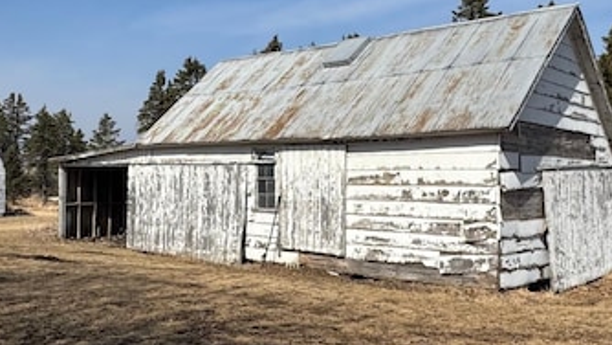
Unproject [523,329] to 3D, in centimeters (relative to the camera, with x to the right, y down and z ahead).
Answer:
(333, 241, 1058)

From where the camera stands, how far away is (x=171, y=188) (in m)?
19.7

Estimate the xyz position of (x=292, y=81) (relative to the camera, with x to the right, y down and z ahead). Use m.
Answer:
(-0.42, -2.66, 19.58)

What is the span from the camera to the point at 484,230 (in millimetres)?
13755

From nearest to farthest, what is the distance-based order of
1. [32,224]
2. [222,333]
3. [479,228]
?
[222,333]
[479,228]
[32,224]

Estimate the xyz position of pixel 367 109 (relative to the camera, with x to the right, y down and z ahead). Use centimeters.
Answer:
(146, -153, 1628)

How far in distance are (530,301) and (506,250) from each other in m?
1.10

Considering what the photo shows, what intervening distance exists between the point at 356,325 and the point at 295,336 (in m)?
1.35

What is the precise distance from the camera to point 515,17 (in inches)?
654

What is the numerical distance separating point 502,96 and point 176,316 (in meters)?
8.15

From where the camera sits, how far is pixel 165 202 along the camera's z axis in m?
19.8

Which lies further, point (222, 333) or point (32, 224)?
point (32, 224)

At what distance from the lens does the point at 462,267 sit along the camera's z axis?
13.9 m

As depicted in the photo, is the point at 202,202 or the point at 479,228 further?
the point at 202,202

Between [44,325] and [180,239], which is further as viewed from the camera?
[180,239]

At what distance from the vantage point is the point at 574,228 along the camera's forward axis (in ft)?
52.3

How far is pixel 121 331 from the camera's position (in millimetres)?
9261

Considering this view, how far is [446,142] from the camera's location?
47.2ft

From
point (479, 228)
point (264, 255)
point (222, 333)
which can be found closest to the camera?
point (222, 333)

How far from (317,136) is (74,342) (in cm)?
892

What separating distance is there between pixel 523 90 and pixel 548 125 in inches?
79.9

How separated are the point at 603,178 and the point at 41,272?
557 inches

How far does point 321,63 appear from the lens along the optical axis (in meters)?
19.7
